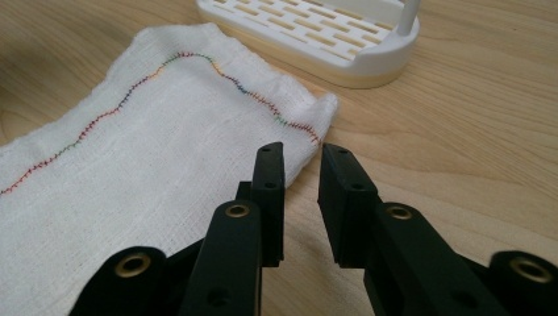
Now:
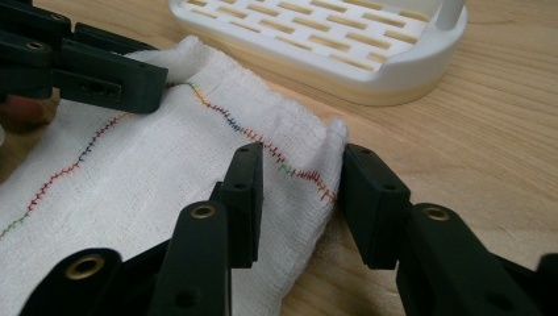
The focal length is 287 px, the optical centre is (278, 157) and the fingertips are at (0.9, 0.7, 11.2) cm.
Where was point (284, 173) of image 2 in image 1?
[279, 123]
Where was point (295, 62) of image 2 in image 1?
[293, 50]
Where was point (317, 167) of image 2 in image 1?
[309, 121]
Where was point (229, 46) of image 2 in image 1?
[241, 35]
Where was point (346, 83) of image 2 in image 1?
[331, 68]
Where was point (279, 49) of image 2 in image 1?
[282, 40]
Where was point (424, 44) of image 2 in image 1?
[387, 43]
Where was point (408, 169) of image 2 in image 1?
[370, 131]
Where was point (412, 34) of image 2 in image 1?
[381, 38]
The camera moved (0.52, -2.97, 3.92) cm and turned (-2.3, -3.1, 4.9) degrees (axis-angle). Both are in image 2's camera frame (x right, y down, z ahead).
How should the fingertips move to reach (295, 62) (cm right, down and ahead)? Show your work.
Same point in image 1: (293, 50)
Lens distortion: small
With the camera's turn undone = (293, 50) rotated by (2.3, 3.1, -4.9) degrees = (299, 35)
Parallax in y = 35 − 62 = -27 px
Pixels from centre = 35 − 157 = -122 px
Depth = (focal length × move down − pixels from centre × move ahead) / parallax = (287 × (-2.97) − (-122) × 3.92) / (-27) = (-852.39 − (-478.24)) / (-27) = -374.15 / (-27) = 13.9 cm
Right of the camera = (x − centre x) × depth / focal length = (295 − 278) × 13.9 / 287 = 0.8 cm
Down from the camera = (y − centre y) × depth / focal length = (62 − 157) × 13.9 / 287 = -4.6 cm
Offset = (right, down, depth) − fingertips = (0.8, -4.6, 13.9) − (0.9, 0.7, 11.2) = (-0.1, -5.3, 2.7) cm
Would the fingertips close on that exact spot? no
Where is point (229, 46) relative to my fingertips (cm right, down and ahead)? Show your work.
Same point in image 1: (241, 35)
Lens distortion: small
With the camera's turn undone = (241, 35) rotated by (2.3, 3.1, -4.9) degrees = (245, 25)
Parallax in y = 25 − 46 = -21 px
Pixels from centre = 25 − 157 = -132 px
Depth = (focal length × move down − pixels from centre × move ahead) / parallax = (287 × (-2.97) − (-132) × 3.92) / (-21) = (-852.39 − (-517.44)) / (-21) = -334.95 / (-21) = 15.9 cm
Right of the camera = (x − centre x) × depth / focal length = (229 − 278) × 15.9 / 287 = -2.7 cm
Down from the camera = (y − centre y) × depth / focal length = (46 − 157) × 15.9 / 287 = -6.1 cm
Offset = (right, down, depth) − fingertips = (-2.7, -6.1, 15.9) − (0.9, 0.7, 11.2) = (-3.6, -6.8, 4.7) cm
Would the fingertips close on that exact spot? no
